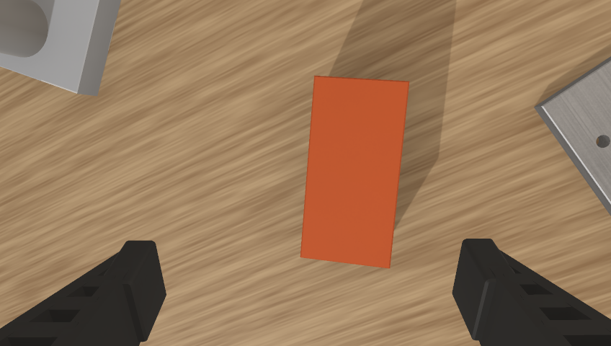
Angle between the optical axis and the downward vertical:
11 degrees
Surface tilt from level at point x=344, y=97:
0 degrees
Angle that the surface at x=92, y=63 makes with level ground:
90 degrees
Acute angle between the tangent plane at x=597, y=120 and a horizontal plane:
0 degrees
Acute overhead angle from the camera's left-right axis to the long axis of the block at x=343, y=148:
86 degrees
